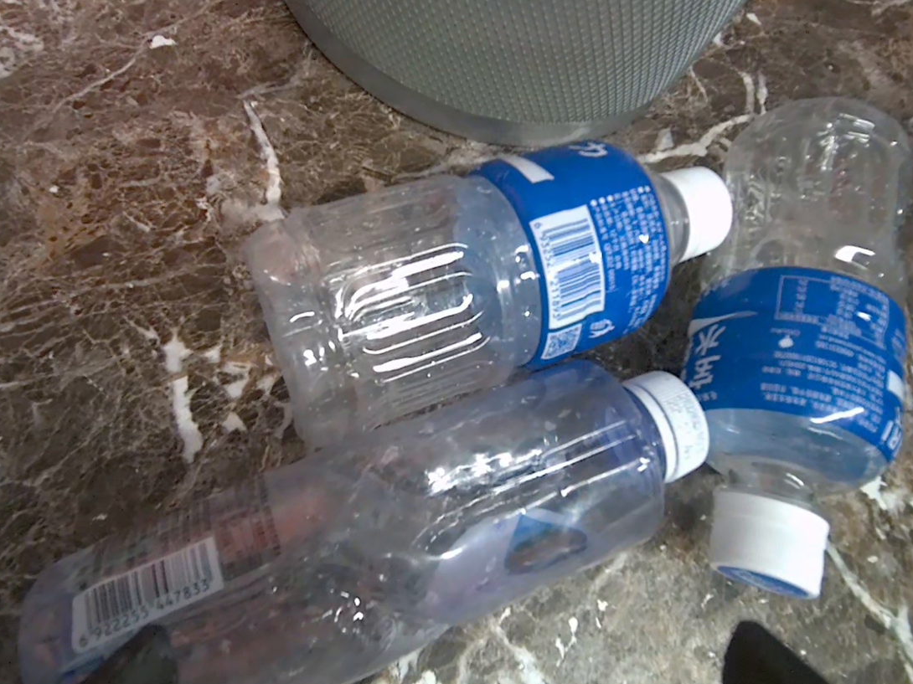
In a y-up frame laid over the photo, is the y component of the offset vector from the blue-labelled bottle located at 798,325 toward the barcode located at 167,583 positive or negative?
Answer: Negative.
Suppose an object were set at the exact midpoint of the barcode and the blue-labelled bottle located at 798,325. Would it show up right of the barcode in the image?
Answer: Yes.
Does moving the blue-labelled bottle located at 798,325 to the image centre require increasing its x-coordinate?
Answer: No.
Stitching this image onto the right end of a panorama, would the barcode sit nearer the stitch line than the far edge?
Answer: Yes.
